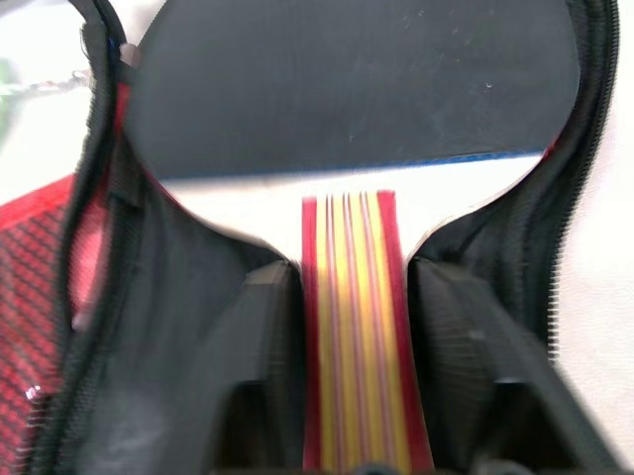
the spot at pixel <45, 275> → the spot at pixel <413, 437> length (inches)	4.8
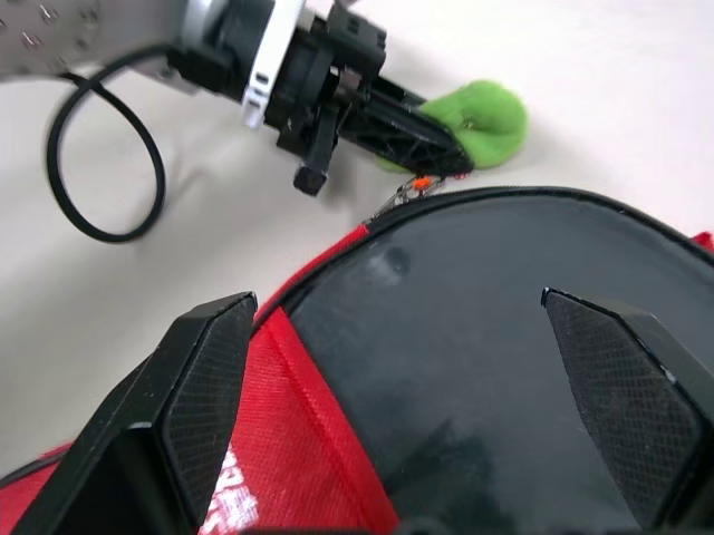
the spot at pixel <160, 235> → the spot at pixel <344, 451> length (inches)	6.1
